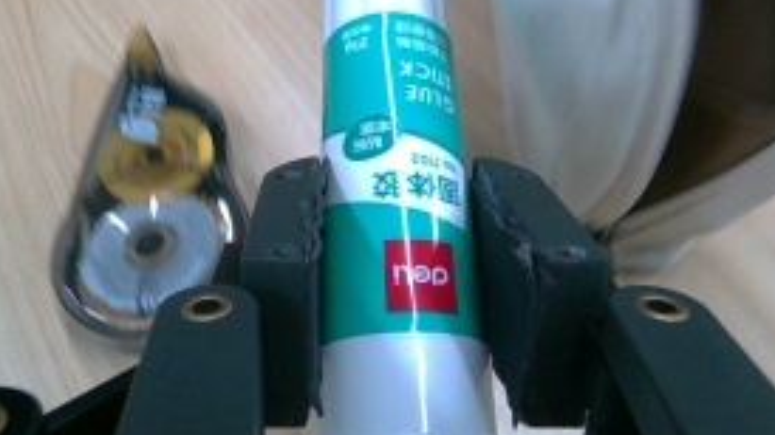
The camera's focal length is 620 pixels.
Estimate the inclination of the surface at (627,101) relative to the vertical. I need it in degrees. 12
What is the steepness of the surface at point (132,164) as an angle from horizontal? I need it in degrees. 1
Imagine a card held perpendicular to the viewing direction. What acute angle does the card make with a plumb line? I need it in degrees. 63
